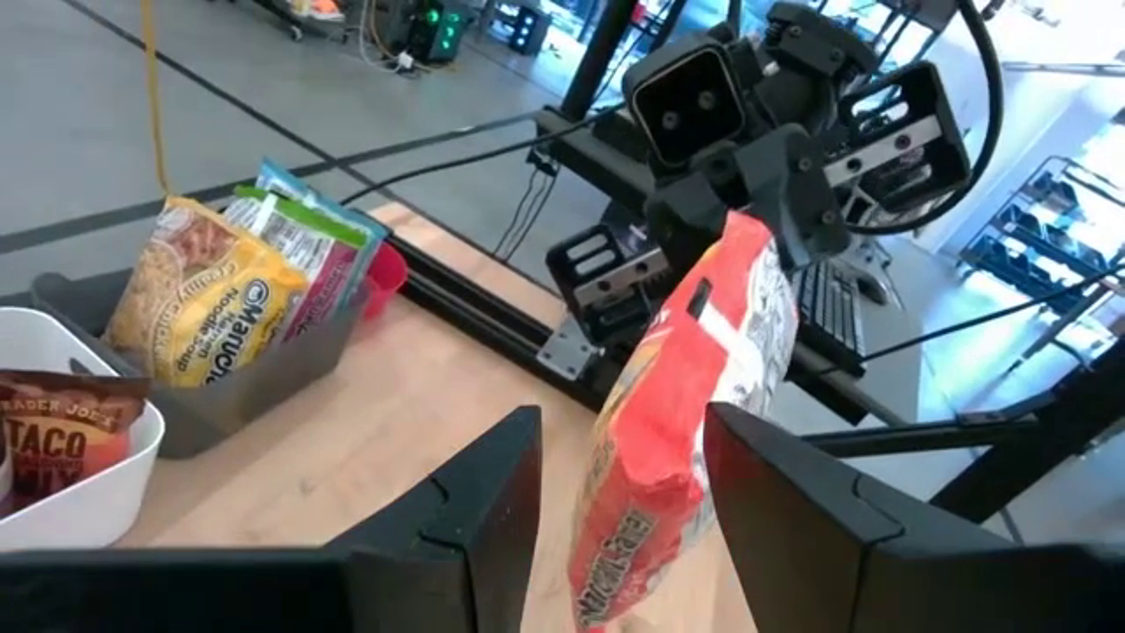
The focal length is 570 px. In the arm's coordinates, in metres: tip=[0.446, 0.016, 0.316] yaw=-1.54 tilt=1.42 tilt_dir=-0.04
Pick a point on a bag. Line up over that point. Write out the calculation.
Bag: at (677, 422)
Spot straight below the gripper: (608, 438)
Gap right in the image ≈ 0.012 m
Gap up in the image ≈ 0.004 m
Image right, in the arm's axes = (cos(yaw), sin(yaw)) = (cos(-1.54), sin(-1.54)) = (0.031, -1.000)
Image up, in the arm's axes = (-sin(yaw), cos(yaw)) = (1.000, 0.031)
Move = gap right × image right + gap up × image up = 0.012 × (0.031, -1.000) + 0.004 × (1.000, 0.031) = (0.004, -0.012) m
New position = tip + move = (0.446, 0.016) + (0.004, -0.012) = (0.450, 0.004) m
Distance to move = √(0.004² + (-0.012)²) = 0.013 m
Lined up to begin with (within 0.02 m)? 0.013 < 0.02, so yes
